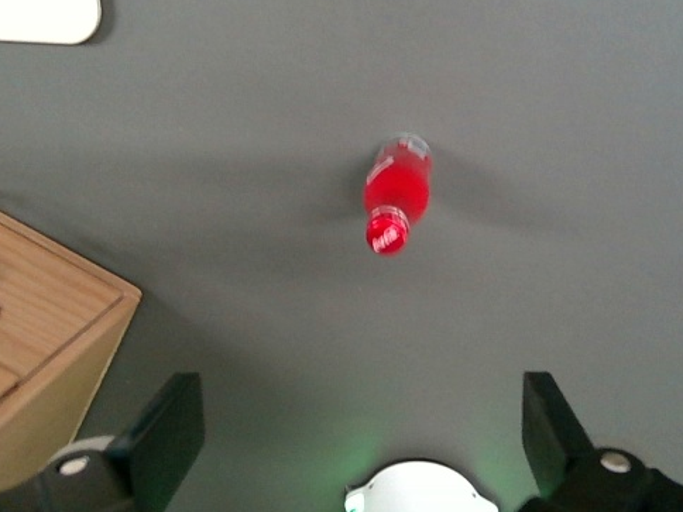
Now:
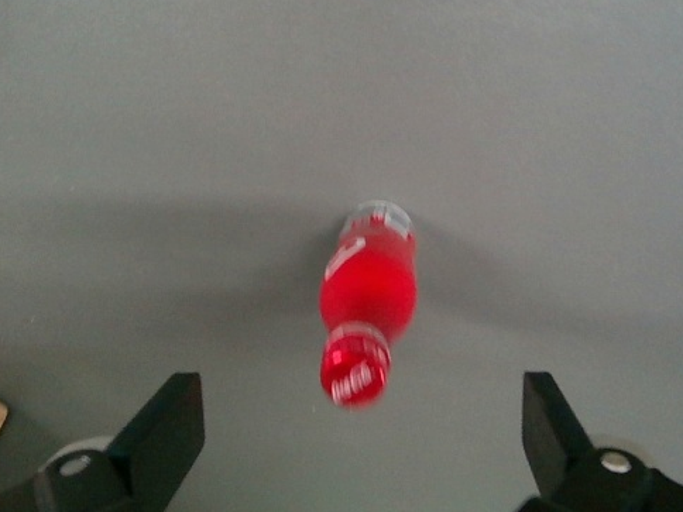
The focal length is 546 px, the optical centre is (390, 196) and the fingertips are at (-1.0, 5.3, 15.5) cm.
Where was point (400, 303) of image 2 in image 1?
[418, 198]
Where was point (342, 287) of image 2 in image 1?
[377, 187]
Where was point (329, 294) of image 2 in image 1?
[369, 191]
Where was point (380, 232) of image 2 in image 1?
[404, 153]
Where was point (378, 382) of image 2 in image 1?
[401, 240]
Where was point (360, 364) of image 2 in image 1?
[389, 228]
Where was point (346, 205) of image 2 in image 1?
[380, 137]
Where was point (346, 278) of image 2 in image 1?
[380, 182]
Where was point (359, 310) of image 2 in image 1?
[389, 200]
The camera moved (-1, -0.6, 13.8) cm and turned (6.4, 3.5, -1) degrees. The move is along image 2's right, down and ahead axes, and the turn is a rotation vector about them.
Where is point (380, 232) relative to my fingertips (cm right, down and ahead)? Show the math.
Same point in image 1: (404, 153)
Lens distortion: small
Without the rotation = (404, 153) rotated by (-6.4, -3.5, 1) degrees = (371, 214)
Disparity in y = 214 - 232 = -18 px
Pixels from centre = 214 - 196 = 18 px
Depth = (focal length × move down - pixels from centre × move ahead) / disparity = (546 × (-0.6) - 18 × 13.8) / (-18) = (-327.6 - 248.4) / (-18) = -576 / (-18) = 32.0 cm
Right of the camera = (x - centre x) × depth / focal length = (380 - 390) × 32.0 / 546 = -0.6 cm
Down from the camera = (y - centre y) × depth / focal length = (232 - 196) × 32.0 / 546 = 2.1 cm
Offset = (right, down, depth) - fingertips = (-0.6, 2.1, 32.0) - (-1.0, 5.3, 15.5) = (0.4, -3.2, 16.5) cm
Between the fingers? no
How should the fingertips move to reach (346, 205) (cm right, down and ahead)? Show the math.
Same point in image 1: (380, 137)
Lens distortion: small
Without the rotation = (380, 137) rotated by (-6.4, -3.5, 1) degrees = (347, 198)
Disparity in y = 198 - 205 = -7 px, too small to triangulate
Depth by eye ≈ 38.6 cm
Right of the camera = (x - centre x) × depth / focal length = (346 - 390) × 38.6 / 546 = -3.1 cm
Down from the camera = (y - centre y) × depth / focal length = (205 - 196) × 38.6 / 546 = 0.6 cm
Offset = (right, down, depth) - fingertips = (-3.1, 0.6, 38.6) - (-1.0, 5.3, 15.5) = (-2.1, -4.7, 23.1) cm
Between the fingers? no
